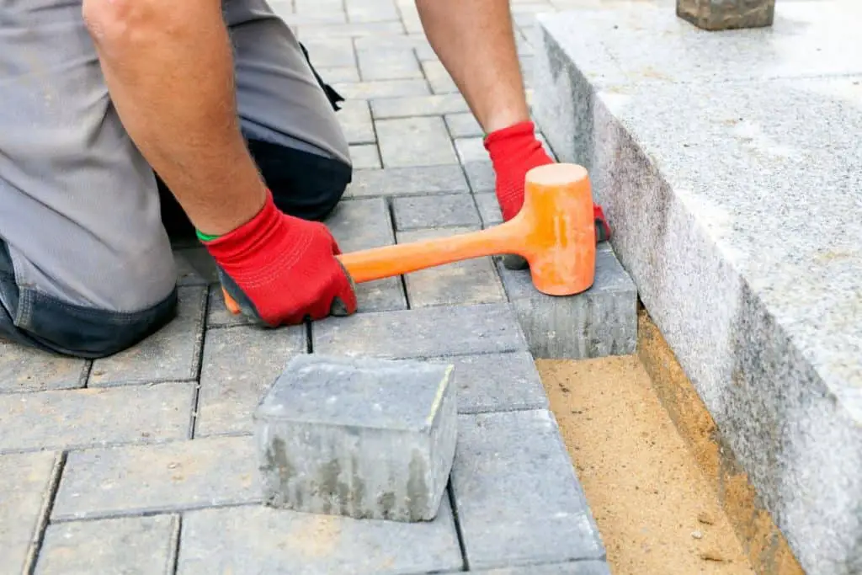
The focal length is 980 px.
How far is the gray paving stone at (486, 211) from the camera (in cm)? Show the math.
Edge pixels: (483, 191), (494, 225)
True size ≈ 9.0 cm
Size in pixels = √((494 - 483)² + (225 - 191)²) = 36 px
Distance from the camera = focal length · true size / size in pixels = 980 · 9.0 / 36 = 245.0 cm
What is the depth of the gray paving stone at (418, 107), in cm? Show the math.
Edge pixels: (372, 109), (465, 103)
True size ≈ 30.7 cm
Size in pixels = √((465 - 372)² + (109 - 103)²) = 93 px
Distance from the camera = focal length · true size / size in pixels = 980 · 30.7 / 93 = 323.5 cm
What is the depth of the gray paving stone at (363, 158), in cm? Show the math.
Edge pixels: (350, 156), (379, 156)
True size ≈ 8.6 cm
Size in pixels = 379 - 350 = 29 px
Distance from the camera = focal length · true size / size in pixels = 980 · 8.6 / 29 = 290.6 cm
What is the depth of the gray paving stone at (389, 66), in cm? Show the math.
Edge pixels: (359, 65), (418, 62)
True size ≈ 21.8 cm
Size in pixels = √((418 - 359)² + (65 - 62)²) = 59 px
Distance from the camera = focal length · true size / size in pixels = 980 · 21.8 / 59 = 362.1 cm
